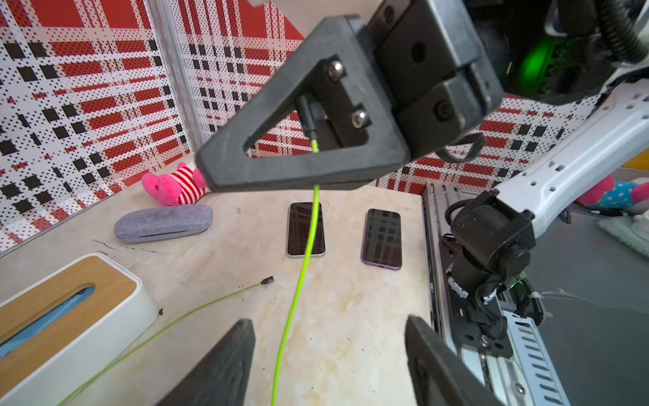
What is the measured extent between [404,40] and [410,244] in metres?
0.408

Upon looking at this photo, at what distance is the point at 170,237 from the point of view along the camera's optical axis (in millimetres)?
425

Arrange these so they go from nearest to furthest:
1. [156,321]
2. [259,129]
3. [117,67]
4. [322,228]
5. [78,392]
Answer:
[259,129], [78,392], [156,321], [322,228], [117,67]

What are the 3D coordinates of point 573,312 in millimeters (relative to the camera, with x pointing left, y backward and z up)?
(-374, -346, -160)

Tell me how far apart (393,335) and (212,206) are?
43.3cm

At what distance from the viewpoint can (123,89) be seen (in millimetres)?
545

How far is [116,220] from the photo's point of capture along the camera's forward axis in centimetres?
46.7

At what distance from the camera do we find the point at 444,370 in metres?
0.067

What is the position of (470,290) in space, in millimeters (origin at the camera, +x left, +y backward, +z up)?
(-210, -337, -124)

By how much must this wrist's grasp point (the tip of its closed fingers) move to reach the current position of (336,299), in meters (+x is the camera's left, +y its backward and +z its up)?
(-0.013, -0.254, -0.092)

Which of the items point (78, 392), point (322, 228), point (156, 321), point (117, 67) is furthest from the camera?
point (117, 67)

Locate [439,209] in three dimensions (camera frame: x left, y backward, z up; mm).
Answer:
(-265, -541, -19)

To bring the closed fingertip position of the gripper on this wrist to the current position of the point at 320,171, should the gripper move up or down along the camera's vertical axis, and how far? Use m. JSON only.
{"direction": "up", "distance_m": 0.061}

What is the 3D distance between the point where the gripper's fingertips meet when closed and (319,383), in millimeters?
228

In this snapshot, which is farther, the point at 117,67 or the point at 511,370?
the point at 117,67

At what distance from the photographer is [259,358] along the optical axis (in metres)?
0.284

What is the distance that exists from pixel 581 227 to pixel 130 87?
109.9 centimetres

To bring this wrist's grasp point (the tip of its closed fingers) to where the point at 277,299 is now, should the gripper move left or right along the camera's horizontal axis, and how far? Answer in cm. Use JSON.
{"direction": "left", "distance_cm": 7.8}

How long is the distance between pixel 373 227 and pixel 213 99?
59.1 centimetres

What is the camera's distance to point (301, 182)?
8.8 centimetres

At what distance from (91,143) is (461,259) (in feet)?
2.563

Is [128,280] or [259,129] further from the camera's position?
[128,280]

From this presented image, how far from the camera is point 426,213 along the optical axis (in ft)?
1.808

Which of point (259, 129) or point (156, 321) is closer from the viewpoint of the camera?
point (259, 129)

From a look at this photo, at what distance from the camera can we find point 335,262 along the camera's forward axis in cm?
40.5

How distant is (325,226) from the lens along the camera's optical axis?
0.479 metres

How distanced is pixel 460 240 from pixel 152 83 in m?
0.789
